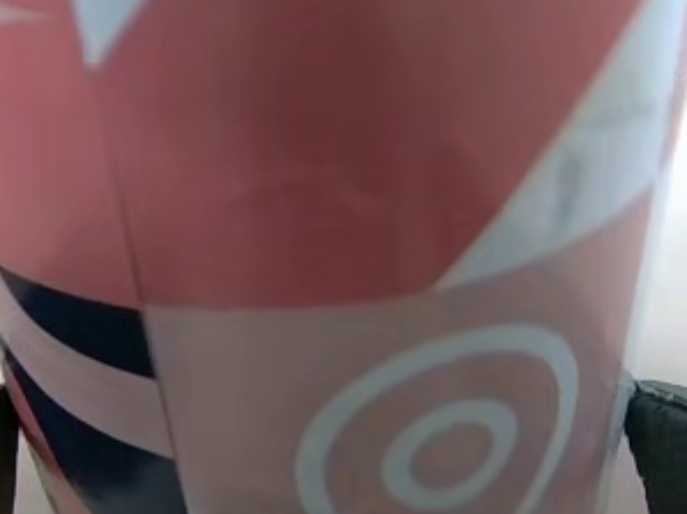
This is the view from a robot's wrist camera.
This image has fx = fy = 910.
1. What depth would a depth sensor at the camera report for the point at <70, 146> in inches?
2.3 in
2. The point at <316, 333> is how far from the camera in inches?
2.5 in
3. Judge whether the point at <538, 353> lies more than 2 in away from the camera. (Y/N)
Y
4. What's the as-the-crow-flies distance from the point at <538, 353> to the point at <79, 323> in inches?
1.4 in
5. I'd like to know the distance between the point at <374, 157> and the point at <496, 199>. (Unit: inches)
0.4 in
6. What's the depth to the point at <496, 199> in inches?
2.4 in
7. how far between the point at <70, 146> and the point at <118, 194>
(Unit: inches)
0.2 in
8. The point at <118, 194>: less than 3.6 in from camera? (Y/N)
Y
